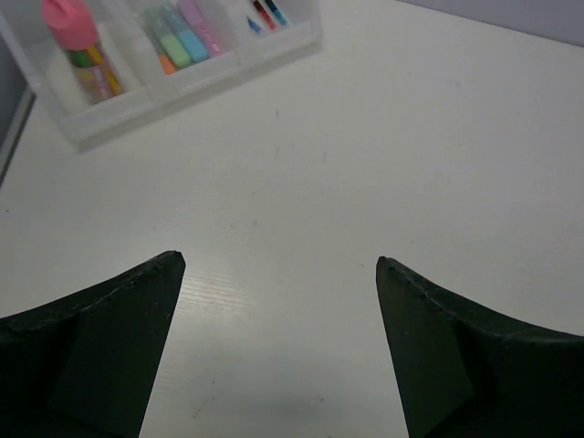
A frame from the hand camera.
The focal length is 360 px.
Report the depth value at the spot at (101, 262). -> The camera is 15.6 inches from the spot at (101, 262).
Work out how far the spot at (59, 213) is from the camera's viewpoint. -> It's 15.9 inches away.
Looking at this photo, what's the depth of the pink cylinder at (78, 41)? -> Estimated at 13.8 inches.
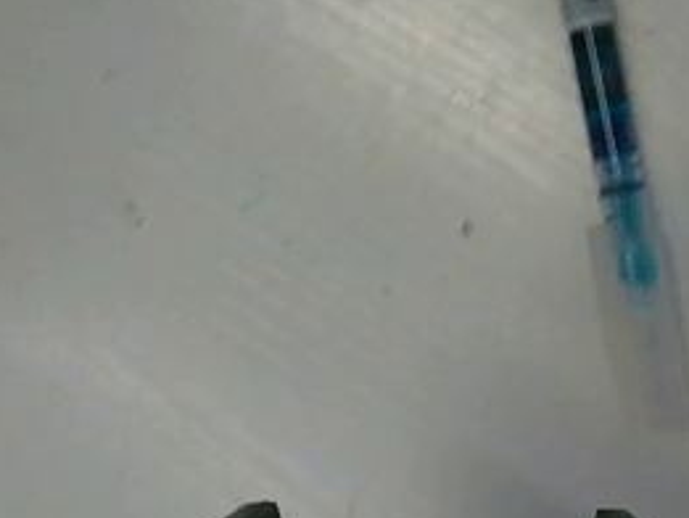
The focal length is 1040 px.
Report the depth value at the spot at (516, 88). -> The camera is 8.6 inches from the spot at (516, 88).
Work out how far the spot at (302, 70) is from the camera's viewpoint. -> It's 9.2 inches away.
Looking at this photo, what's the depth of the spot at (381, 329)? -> Estimated at 9.1 inches.
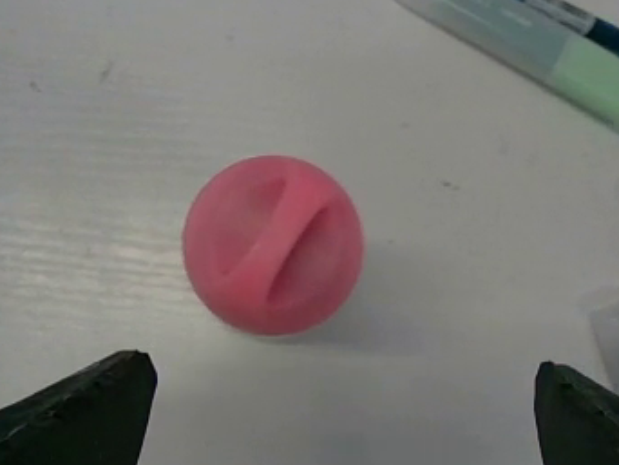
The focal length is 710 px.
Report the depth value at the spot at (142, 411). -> The camera is 5.9 inches from the spot at (142, 411).
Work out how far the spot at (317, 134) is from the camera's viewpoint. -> It's 11.5 inches away.
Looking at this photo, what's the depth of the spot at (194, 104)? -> Estimated at 11.4 inches.
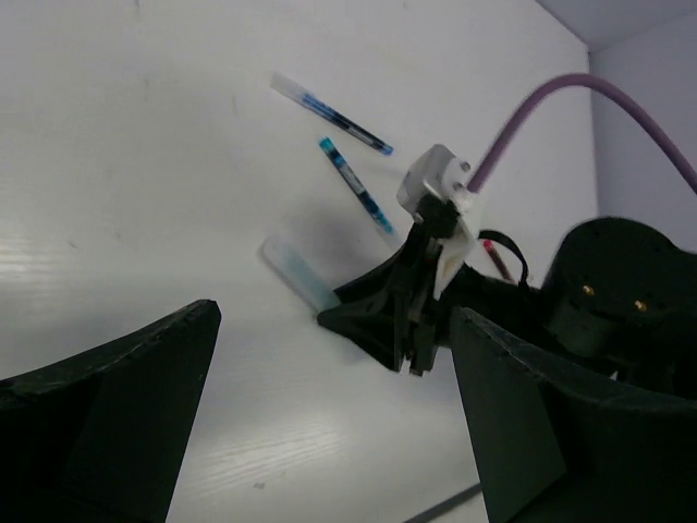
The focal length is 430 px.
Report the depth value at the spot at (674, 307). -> The camera is 7.5 inches from the spot at (674, 307).
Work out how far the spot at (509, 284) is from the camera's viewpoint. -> It's 11.3 inches away.
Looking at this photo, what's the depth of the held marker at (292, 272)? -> Estimated at 14.1 inches.
